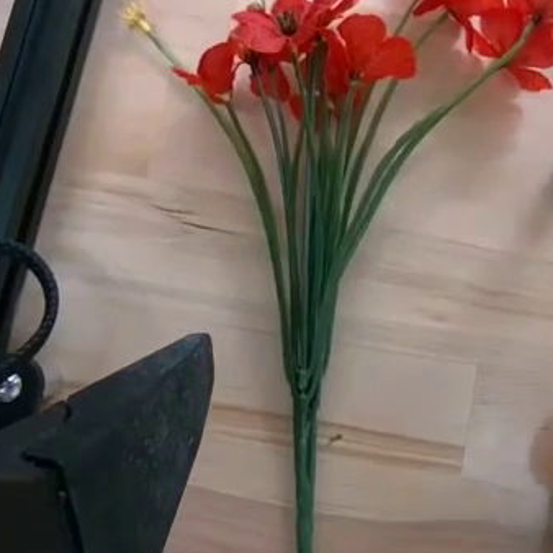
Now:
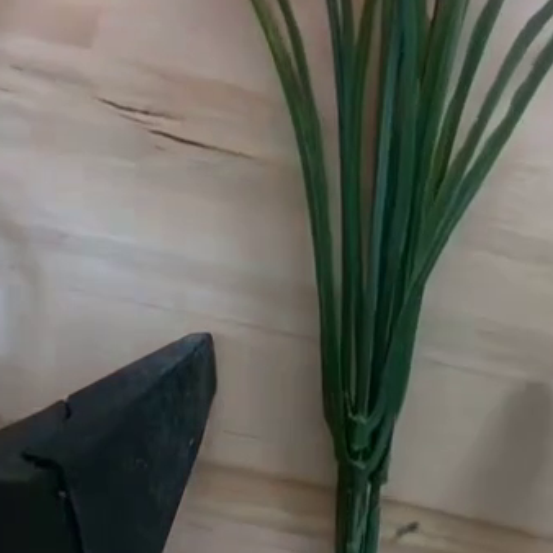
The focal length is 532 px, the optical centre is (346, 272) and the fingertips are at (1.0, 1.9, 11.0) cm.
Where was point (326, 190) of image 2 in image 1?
[281, 250]
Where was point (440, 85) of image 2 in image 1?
[338, 191]
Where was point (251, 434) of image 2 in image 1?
[243, 387]
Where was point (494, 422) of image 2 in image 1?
[385, 376]
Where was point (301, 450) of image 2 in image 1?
[273, 395]
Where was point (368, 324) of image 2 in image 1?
[308, 324]
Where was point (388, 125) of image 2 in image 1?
[309, 208]
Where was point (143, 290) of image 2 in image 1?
[178, 311]
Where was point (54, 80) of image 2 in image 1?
[127, 196]
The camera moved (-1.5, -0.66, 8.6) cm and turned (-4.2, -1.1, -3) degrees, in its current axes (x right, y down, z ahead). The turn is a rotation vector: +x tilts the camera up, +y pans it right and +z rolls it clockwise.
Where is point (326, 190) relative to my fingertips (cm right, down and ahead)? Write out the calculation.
Same point in image 1: (281, 250)
Lens distortion: small
With the camera's turn undone = (281, 250) rotated by (4.2, 1.1, 3) degrees = (293, 208)
Shift in x = 293 - 326 = -33 px
Pixels from centre = 293 - 346 = -53 px
Depth = (focal length × move right - pixels from centre × move ahead) / shift = (532 × (-1.5) - (-53) × 8.6) / (-33) = (-798 - (-455.8)) / (-33) = -342.2 / (-33) = 10.4 cm
Right of the camera = (x - centre x) × depth / focal length = (326 - 346) × 10.4 / 532 = -0.4 cm
Down from the camera = (y - centre y) × depth / focal length = (190 - 272) × 10.4 / 532 = -1.6 cm
Offset = (right, down, depth) - fingertips = (-0.4, -1.6, 10.4) - (1.0, 1.9, 11.0) = (-1.4, -3.5, -0.6) cm
Would the fingertips close on that exact spot? no
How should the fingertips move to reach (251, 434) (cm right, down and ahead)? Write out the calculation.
Same point in image 1: (243, 387)
Lens distortion: small
With the camera's turn undone = (243, 387) rotated by (4.2, 1.1, 3) degrees = (250, 341)
Shift in y = 341 - 434 = -93 px
Pixels from centre = 341 - 272 = 69 px
Depth = (focal length × move down - pixels from centre × move ahead) / shift = (532 × (-0.66) - 69 × 8.6) / (-93) = (-351.12 - 593.4) / (-93) = -944.52 / (-93) = 10.2 cm
Right of the camera = (x - centre x) × depth / focal length = (251 - 346) × 10.2 / 532 = -1.8 cm
Down from the camera = (y - centre y) × depth / focal length = (434 - 272) × 10.2 / 532 = 3.1 cm
Offset = (right, down, depth) - fingertips = (-1.8, 3.1, 10.2) - (1.0, 1.9, 11.0) = (-2.8, 1.2, -0.8) cm
Would the fingertips close on that exact spot? maybe
